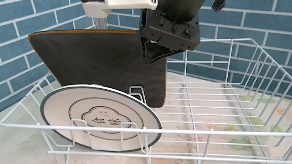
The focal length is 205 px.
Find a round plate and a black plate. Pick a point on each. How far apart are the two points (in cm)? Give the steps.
Round plate: at (102, 119), depth: about 31.4 cm
Black plate: at (89, 56), depth: about 30.8 cm
Difference in the image plane: about 8.9 cm
Depth difference = 31.4 - 30.8 = 0.6 cm
Total distance = sqrt(difference in the image plane^2 + depth difference^2) = sqrt(8.9^2 + 0.6^2) = 8.9 cm
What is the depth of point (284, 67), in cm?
54.3
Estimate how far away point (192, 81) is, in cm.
58.4
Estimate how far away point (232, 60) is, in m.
0.588
